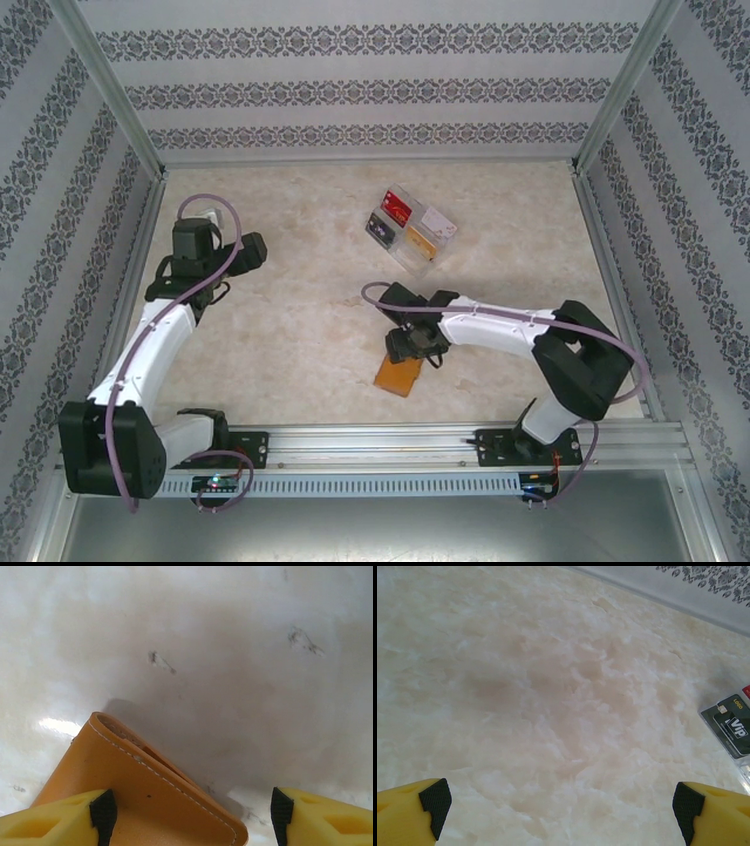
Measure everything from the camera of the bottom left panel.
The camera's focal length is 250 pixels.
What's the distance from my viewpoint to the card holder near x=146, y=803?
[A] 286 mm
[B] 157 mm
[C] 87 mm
C
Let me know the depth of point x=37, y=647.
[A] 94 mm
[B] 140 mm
A
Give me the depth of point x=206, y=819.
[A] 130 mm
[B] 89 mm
B
